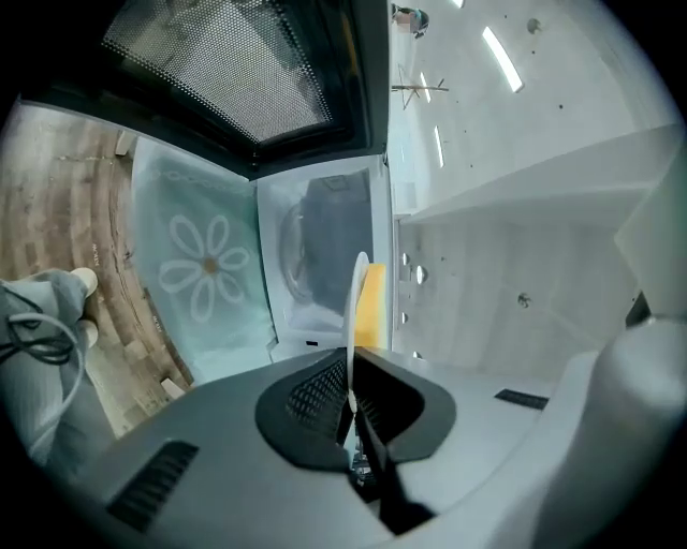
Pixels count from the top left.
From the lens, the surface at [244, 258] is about twenty-five centimetres away.
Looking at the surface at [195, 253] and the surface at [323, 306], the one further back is the surface at [323, 306].
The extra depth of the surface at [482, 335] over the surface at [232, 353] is two hundred forty-three centimetres.
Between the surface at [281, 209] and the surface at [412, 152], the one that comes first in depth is the surface at [281, 209].
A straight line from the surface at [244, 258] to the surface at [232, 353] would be sixteen centimetres long.
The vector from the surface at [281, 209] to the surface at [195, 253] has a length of seventeen centimetres.
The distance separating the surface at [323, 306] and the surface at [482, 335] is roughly three hundred eighty-nine centimetres.
